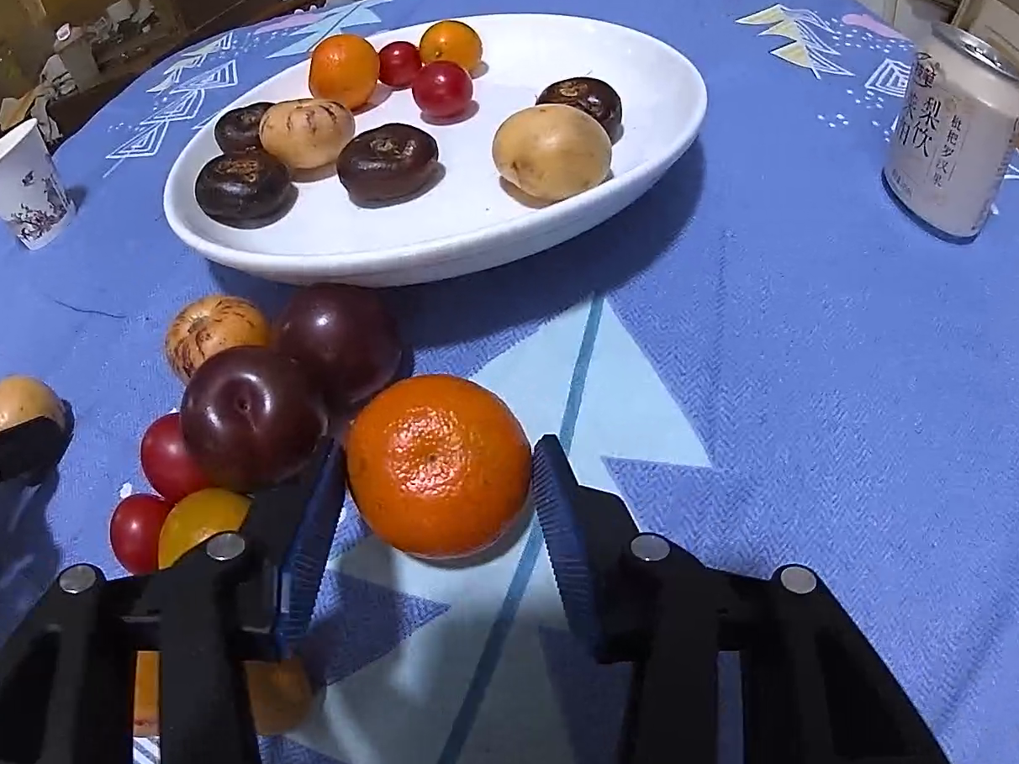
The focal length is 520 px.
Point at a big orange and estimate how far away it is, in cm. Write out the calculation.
Pixel: (439, 456)
Opposite edges: (347, 466), (530, 466)
Apparent size = 530 - 347 = 183 px
Physical size ~ 4.2 cm
Depth = focal length * physical size / apparent size = 520 * 4.2 / 183 = 11.9 cm
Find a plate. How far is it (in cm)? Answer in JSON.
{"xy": [626, 58], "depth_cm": 24.1}
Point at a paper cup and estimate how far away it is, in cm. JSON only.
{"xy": [14, 176], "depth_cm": 26.2}
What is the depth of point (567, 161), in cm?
16.9
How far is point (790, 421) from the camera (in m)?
0.13
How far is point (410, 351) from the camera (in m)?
0.17
